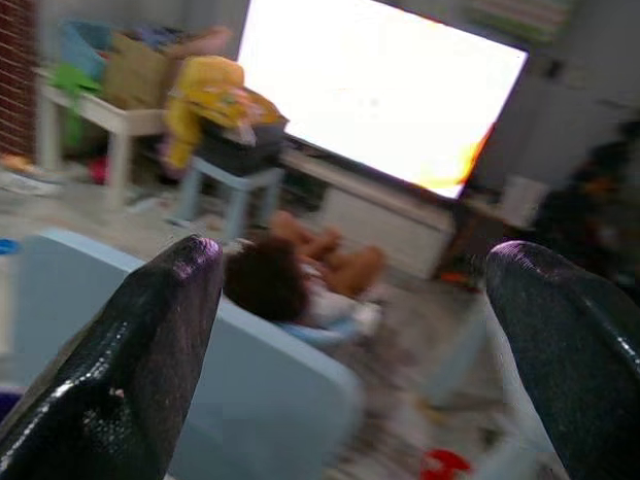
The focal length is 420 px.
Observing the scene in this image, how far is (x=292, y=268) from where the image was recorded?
88.5 centimetres

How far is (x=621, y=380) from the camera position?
6.2 centimetres

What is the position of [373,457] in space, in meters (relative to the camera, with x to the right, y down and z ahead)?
(0.130, 0.534, 1.034)

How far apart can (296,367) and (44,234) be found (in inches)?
10.87

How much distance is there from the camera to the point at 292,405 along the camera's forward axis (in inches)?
14.56

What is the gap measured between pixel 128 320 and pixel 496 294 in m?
0.079

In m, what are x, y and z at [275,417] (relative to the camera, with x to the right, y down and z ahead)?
(-0.040, 0.159, 0.376)

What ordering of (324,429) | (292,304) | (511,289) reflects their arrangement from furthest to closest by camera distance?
1. (292,304)
2. (324,429)
3. (511,289)

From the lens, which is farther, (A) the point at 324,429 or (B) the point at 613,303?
(A) the point at 324,429

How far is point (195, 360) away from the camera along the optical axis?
88mm

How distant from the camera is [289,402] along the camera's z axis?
37.0 centimetres

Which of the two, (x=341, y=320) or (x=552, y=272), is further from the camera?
(x=341, y=320)

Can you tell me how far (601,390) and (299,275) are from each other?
836mm

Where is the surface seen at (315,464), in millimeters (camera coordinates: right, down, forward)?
(-4, 198, 372)

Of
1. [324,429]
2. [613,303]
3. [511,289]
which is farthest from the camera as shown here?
[324,429]

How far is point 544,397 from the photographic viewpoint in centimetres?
7.9

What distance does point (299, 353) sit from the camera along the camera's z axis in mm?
363

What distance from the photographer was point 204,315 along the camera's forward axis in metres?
0.091

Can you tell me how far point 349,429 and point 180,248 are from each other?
0.321 meters

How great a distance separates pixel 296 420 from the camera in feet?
1.218

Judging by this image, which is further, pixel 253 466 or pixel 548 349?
pixel 253 466
